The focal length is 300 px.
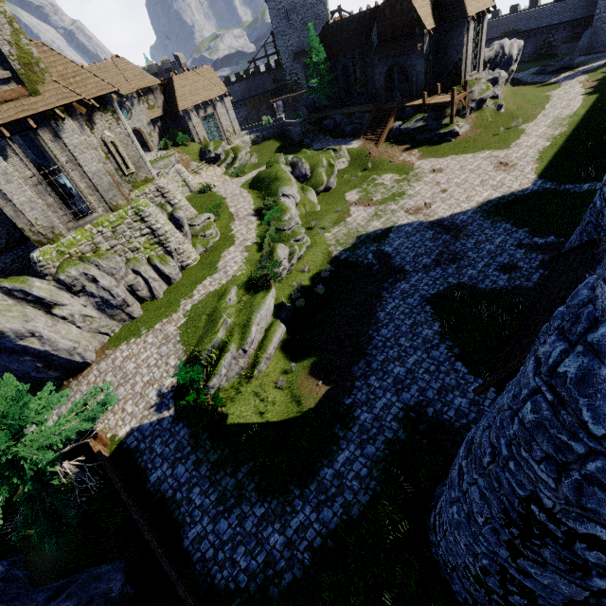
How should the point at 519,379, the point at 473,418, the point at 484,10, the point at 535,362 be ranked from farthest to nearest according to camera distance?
the point at 484,10
the point at 473,418
the point at 519,379
the point at 535,362

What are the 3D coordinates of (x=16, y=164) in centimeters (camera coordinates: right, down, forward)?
(-1471, -712, 1556)

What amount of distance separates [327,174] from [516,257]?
65.3ft

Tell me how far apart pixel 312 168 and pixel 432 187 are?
12.3 metres

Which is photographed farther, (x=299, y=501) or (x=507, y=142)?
(x=507, y=142)

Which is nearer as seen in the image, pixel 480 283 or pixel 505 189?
pixel 480 283

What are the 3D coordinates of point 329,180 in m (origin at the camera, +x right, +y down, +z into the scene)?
(2.76, -12.56, 31.03)

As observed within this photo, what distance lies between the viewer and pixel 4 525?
13883 millimetres

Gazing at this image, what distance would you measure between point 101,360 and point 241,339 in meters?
8.83

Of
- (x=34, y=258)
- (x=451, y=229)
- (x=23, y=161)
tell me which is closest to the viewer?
(x=23, y=161)

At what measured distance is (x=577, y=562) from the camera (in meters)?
4.16

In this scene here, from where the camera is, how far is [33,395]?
2072 cm

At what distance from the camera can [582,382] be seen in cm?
301

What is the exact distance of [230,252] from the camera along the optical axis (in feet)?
73.0

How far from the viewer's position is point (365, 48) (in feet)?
125

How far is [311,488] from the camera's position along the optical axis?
11.6 metres

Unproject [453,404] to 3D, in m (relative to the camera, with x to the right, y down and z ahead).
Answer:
(6.20, 4.20, 12.51)

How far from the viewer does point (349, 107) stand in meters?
41.1

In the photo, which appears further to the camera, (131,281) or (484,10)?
(484,10)

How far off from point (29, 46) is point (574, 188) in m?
33.6

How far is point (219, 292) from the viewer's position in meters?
19.0

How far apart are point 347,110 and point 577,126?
967 inches

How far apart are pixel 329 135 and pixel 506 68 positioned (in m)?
22.0
